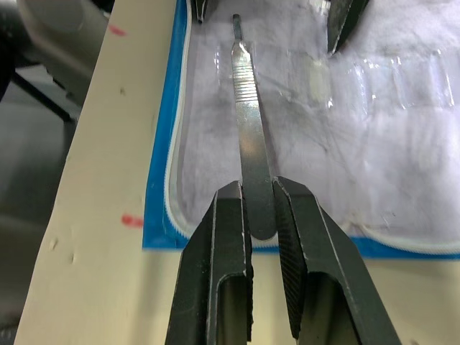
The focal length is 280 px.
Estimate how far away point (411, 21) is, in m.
0.160
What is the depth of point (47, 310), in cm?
10.9
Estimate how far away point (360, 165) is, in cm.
13.5
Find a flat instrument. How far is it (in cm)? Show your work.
Pixel: (247, 122)
Edge pixels: (237, 128), (262, 126)
Apparent span = √((262 - 237)² + (128 - 126)²) = 25 px
Real span ≈ 1.1 cm
Depth = focal length · real span / apparent span = 280 · 1.1 / 25 = 12.3 cm
